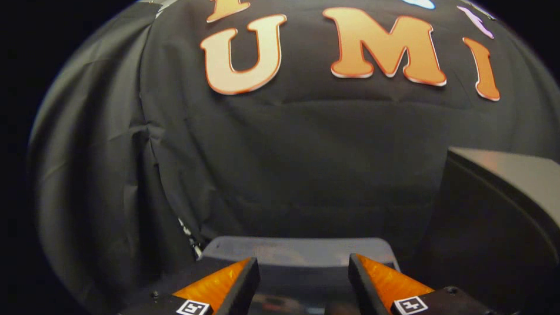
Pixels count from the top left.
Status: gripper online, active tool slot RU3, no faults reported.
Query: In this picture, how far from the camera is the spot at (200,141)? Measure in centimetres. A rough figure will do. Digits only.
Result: 69
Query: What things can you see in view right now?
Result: I can see a black cloth with letter cutouts on it, a dark box-like object, a grey rounded object and my two gripper fingers.
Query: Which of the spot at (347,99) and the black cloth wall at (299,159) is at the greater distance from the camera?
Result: black cloth wall at (299,159)
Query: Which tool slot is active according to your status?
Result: Tool slot RU3
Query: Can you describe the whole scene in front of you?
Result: My gripper is pointing toward a wrinkled black cloth with large orange and cream letters across the top. Below the cloth is a smooth grey object with rounded corners, and a dark box-like object stands to the right. My two gripper fingers, with orange parts and black-and-white markers, reach in from the bottom.
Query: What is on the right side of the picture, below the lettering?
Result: A dark, box-like object
